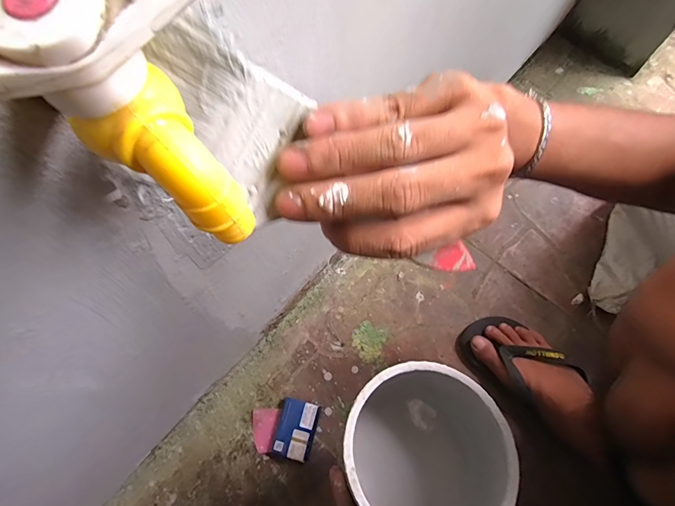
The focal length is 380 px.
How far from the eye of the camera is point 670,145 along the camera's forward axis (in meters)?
0.27

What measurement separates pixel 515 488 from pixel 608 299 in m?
0.45

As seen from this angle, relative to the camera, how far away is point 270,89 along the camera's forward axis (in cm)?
15.0

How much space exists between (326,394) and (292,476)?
4.51 inches

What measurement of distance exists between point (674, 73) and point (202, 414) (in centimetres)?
112.0

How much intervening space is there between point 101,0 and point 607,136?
0.945 ft

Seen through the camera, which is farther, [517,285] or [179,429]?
[517,285]

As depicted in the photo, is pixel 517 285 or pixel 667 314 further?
pixel 517 285

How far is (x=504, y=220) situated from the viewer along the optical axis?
2.204ft

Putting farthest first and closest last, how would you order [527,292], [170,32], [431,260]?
[527,292], [431,260], [170,32]

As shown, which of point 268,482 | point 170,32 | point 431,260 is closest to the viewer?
point 170,32

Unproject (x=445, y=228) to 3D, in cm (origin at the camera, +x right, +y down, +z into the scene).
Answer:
(4.8, -1.1, 17.0)

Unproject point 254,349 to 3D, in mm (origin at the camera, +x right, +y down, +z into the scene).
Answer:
(-128, 148, 587)

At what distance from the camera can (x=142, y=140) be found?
4.15 inches

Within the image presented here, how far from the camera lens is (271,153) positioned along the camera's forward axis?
159mm

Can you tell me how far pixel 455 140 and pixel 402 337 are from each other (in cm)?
48.1

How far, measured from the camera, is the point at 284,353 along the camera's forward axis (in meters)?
0.59

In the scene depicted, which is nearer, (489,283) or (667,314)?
(667,314)

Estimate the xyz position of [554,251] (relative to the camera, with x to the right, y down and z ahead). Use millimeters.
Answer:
(372, -3, 647)

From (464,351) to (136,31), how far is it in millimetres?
579

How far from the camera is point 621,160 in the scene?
0.26 meters

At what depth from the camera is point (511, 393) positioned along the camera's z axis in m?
0.53

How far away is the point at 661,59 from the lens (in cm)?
81.8
